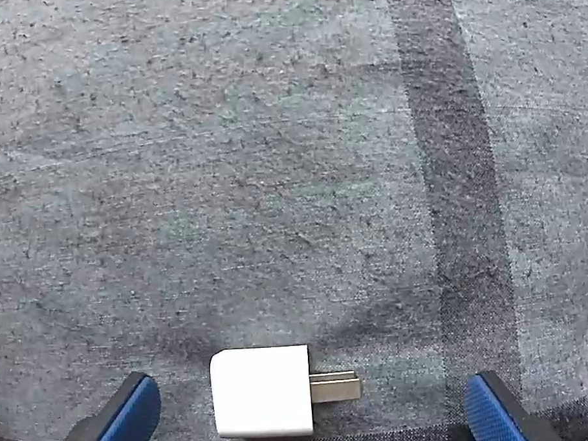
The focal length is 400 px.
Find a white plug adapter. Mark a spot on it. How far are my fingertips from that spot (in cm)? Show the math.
Where the fingertips would meet: at (318, 373), depth ≈ 12.9 cm
White plug adapter: at (263, 391), depth ≈ 11.0 cm
Ahead = object depth - fingertip depth = 11.0 - 12.9 = -1.9 cm
Right of the fingertips ≈ -1.6 cm
Down from the fingertips ≈ 0.0 cm
Straight-line distance = √(ahead² + right² + down²) = √((-1.9)² + (-1.6)² + 0.0²) = 2.5 cm
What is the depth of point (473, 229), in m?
0.129
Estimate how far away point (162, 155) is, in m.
0.129
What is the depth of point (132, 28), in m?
0.128
